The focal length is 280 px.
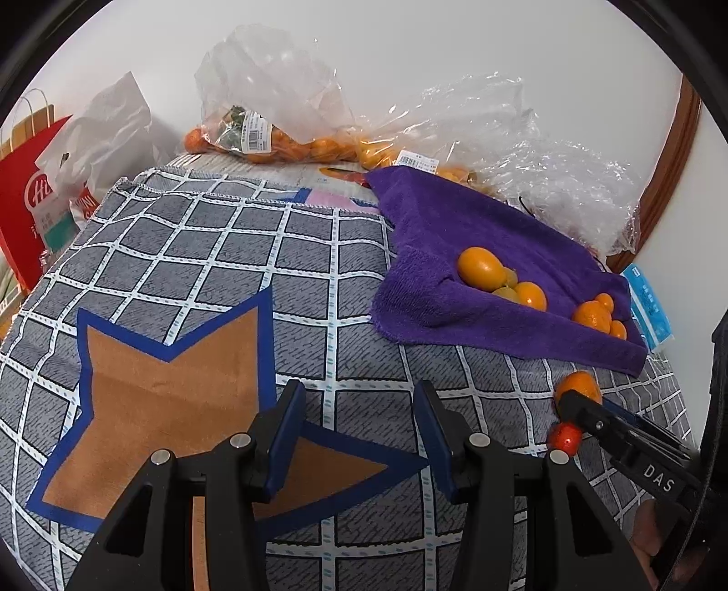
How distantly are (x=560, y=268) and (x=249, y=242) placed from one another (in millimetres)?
374

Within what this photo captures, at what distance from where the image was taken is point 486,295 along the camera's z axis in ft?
0.495

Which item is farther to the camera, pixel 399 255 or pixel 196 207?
pixel 196 207

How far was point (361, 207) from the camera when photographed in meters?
0.255

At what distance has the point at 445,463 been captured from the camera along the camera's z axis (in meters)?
0.071

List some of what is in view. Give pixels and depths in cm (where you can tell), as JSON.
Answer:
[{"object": "grey checked cloth", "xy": [228, 255], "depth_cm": 17.2}, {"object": "towel", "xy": [455, 218], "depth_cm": 28.6}, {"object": "tangerine", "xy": [580, 384], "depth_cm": 14.1}, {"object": "red fruit", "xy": [564, 439], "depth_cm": 12.1}, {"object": "red paper bag", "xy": [32, 205]}]

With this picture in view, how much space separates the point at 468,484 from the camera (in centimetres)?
6.3

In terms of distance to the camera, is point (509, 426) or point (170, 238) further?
point (170, 238)

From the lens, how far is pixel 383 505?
0.094 meters

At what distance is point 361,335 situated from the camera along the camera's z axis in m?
0.150

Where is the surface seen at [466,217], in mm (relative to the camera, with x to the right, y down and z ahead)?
(126, -115, 298)

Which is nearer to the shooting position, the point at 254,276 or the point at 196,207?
the point at 254,276

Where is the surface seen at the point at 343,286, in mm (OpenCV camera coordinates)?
(-10, -19, 175)

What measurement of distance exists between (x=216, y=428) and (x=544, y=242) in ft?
1.378

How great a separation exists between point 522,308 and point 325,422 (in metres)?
0.135

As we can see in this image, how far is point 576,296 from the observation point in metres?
0.264

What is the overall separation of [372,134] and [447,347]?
32.0 centimetres

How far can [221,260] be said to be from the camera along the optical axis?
16.7 cm
